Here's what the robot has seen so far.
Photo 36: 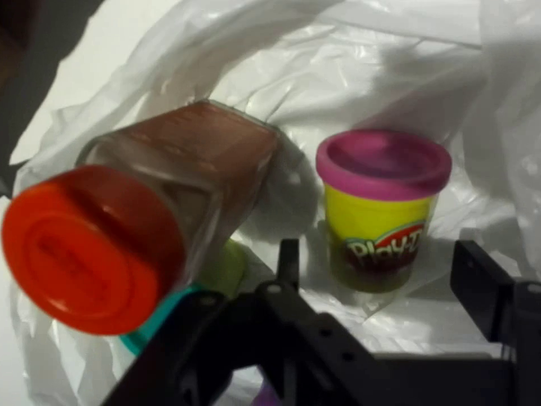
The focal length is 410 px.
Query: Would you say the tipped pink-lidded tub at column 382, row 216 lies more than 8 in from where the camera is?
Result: No.
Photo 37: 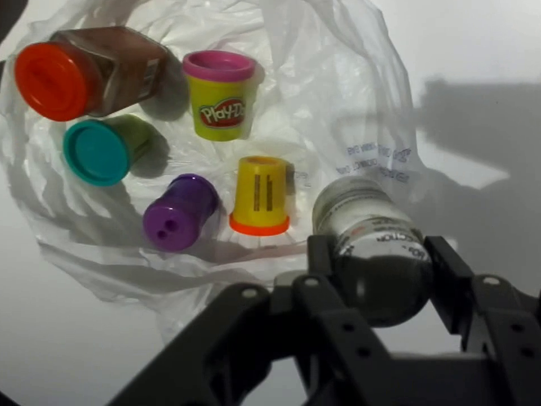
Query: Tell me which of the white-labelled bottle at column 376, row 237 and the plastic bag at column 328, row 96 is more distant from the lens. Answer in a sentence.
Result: The plastic bag is deeper.
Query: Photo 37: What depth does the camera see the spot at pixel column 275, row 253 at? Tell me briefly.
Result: About 14.8 in from the camera.
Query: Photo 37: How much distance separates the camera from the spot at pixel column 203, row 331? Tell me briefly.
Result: Around 4.1 in.
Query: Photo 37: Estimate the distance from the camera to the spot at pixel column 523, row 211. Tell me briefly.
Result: Somewhere near 12.9 in.
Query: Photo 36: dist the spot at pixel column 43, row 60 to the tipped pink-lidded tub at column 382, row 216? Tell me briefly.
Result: About 7.1 in.
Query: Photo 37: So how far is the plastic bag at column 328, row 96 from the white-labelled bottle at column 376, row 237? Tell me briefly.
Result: Straight line: 6.6 in.
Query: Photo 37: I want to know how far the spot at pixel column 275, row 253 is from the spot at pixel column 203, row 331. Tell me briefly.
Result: ~10.8 in
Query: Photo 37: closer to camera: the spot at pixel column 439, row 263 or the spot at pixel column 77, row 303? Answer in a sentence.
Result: The spot at pixel column 439, row 263 is the nearer one.
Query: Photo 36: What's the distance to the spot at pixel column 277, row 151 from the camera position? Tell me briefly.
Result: Roughly 7.5 in.
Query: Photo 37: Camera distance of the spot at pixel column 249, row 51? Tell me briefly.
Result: About 12.4 in from the camera.
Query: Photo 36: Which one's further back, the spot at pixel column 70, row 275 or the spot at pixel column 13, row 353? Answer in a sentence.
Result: The spot at pixel column 13, row 353 is deeper.
